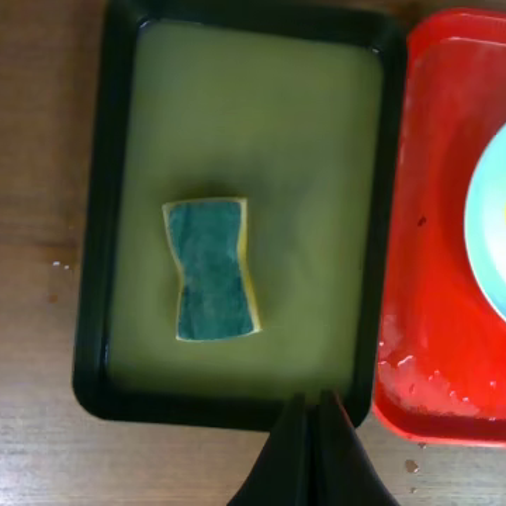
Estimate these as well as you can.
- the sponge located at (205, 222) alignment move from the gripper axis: left 7 centimetres, then down 4 centimetres
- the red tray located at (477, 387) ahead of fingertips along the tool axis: 19 centimetres
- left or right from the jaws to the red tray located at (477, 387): right
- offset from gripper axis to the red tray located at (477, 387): right 12 centimetres, then down 16 centimetres
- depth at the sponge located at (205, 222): 29 centimetres
